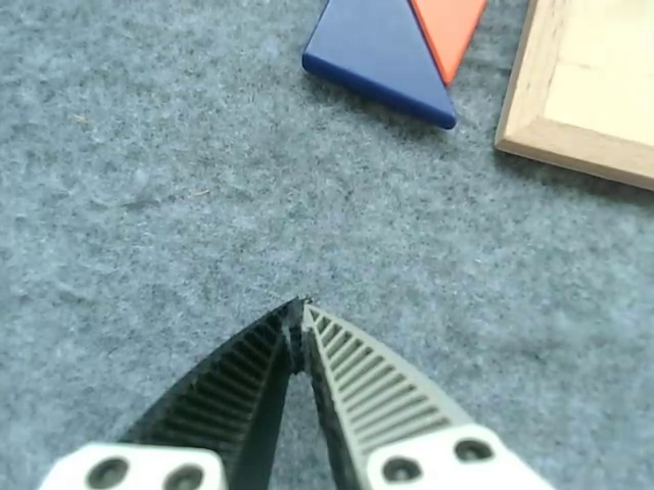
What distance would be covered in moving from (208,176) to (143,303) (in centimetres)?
4.1

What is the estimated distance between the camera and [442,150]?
0.442ft

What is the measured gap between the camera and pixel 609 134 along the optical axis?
130mm

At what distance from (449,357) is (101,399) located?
0.096 meters

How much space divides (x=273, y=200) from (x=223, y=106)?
0.032m

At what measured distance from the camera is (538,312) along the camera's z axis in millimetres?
128

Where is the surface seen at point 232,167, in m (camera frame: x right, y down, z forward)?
(-0.027, -0.024, 0.135)

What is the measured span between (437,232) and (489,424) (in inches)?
2.11

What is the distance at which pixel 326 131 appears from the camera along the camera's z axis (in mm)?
137

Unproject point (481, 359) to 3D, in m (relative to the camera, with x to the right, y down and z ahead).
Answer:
(0.043, 0.030, 0.127)

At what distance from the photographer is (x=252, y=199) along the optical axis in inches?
5.27

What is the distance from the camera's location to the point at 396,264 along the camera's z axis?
0.132 m

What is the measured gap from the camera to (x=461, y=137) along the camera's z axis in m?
0.134

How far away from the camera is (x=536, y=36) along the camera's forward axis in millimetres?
132

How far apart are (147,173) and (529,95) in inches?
4.36

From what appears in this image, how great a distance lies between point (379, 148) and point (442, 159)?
0.061 ft

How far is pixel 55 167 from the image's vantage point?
135 millimetres

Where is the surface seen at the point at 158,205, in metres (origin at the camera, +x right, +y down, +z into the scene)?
(-0.048, -0.012, 0.133)
